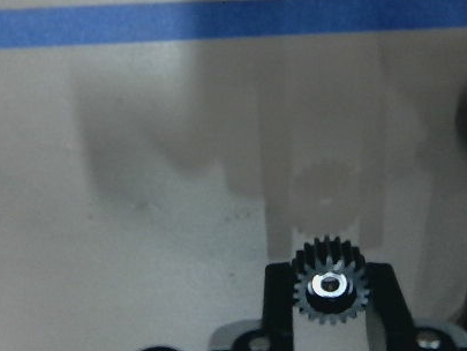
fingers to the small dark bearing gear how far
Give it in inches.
0.7 in
